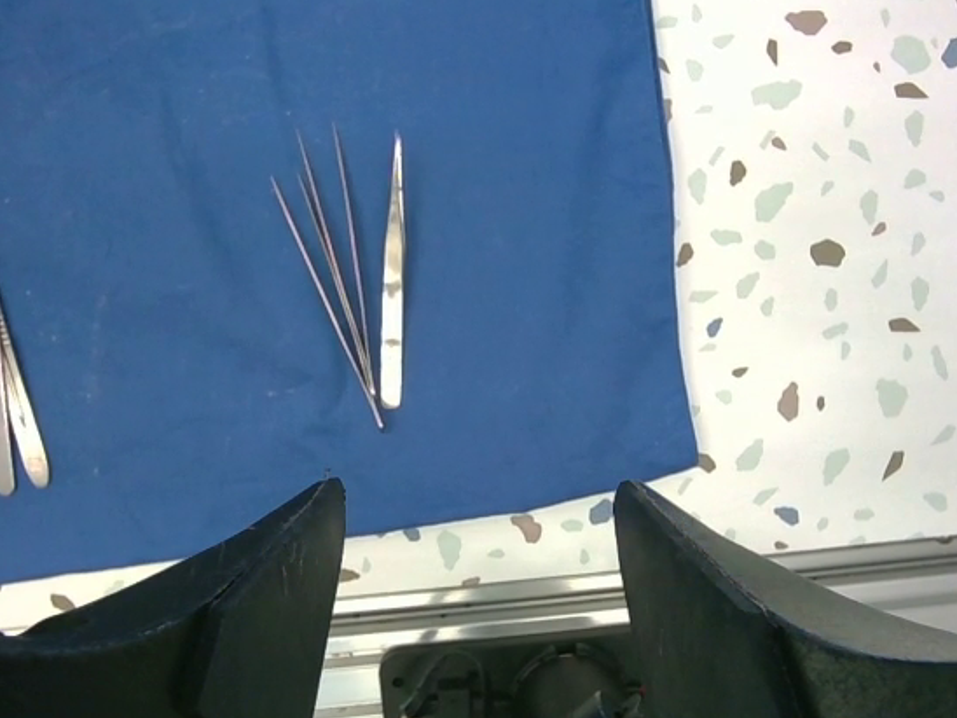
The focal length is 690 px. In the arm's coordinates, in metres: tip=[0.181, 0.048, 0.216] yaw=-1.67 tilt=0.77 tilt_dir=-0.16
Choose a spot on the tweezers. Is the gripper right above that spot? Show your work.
Tweezers: at (4, 386)
Spot straight below the gripper: (461, 410)
Gap right in the image ~ -0.223 m
Gap up in the image ~ 0.014 m
Image right, in the arm's axes = (cos(yaw), sin(yaw)) = (cos(-1.67), sin(-1.67)) = (-0.099, -0.995)
Image up, in the arm's axes = (-sin(yaw), cos(yaw)) = (0.995, -0.099)
Move = gap right * image right + gap up * image up = -0.223 * (-0.099, -0.995) + 0.014 * (0.995, -0.099) = (0.036, 0.220) m
Target = tip + move = (0.181, 0.048) + (0.036, 0.220) = (0.217, 0.268) m
Distance to move = sqrt(0.036**2 + 0.220**2) = 0.223 m
Lined up (within 0.02 m)? 0.223 >= 0.02, so no
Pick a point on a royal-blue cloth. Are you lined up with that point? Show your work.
Royal-blue cloth: at (109, 126)
Spot straight below the gripper: (461, 410)
Gap right in the image ~ -0.163 m
Gap up in the image ~ 0.136 m
Image right, in the arm's axes = (cos(yaw), sin(yaw)) = (cos(-1.67), sin(-1.67)) = (-0.099, -0.995)
Image up, in the arm's axes = (-sin(yaw), cos(yaw)) = (0.995, -0.099)
Move = gap right * image right + gap up * image up = -0.163 * (-0.099, -0.995) + 0.136 * (0.995, -0.099) = (0.151, 0.149) m
Target = tip + move = (0.181, 0.048) + (0.151, 0.149) = (0.332, 0.197) m
Distance to move = sqrt(0.151**2 + 0.149**2) = 0.212 m
Lined up (within 0.02 m)? 0.212 >= 0.02, so no
